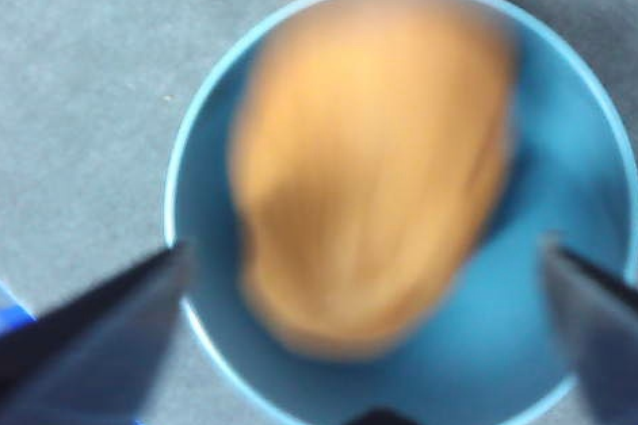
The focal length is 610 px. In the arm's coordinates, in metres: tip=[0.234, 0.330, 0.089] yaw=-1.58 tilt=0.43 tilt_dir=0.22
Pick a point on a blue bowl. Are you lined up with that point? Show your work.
Blue bowl: pixel (478, 371)
Where the gripper would land: (381, 241)
Gap right in the picture ≈ 0.026 m
Gap up in the picture ≈ -0.037 m
Picture right, in the arm's axes = (cos(yaw), sin(yaw)) = (cos(-1.58), sin(-1.58)) = (-0.009, -1.000)
Picture up, in the arm's axes = (-sin(yaw), cos(yaw)) = (1.000, -0.009)
Move = gap right × picture right + gap up × picture up = 0.026 × (-0.009, -1.000) + (-0.037) × (1.000, -0.009) = (-0.037, -0.026) m
Goal = tip + move = (0.234, 0.330) + (-0.037, -0.026) = (0.197, 0.304) m
Length of the move = √((-0.037)² + (-0.026)²) = 0.045 m
Lined up (within 0.02 m)? 0.045 ≥ 0.02, so no
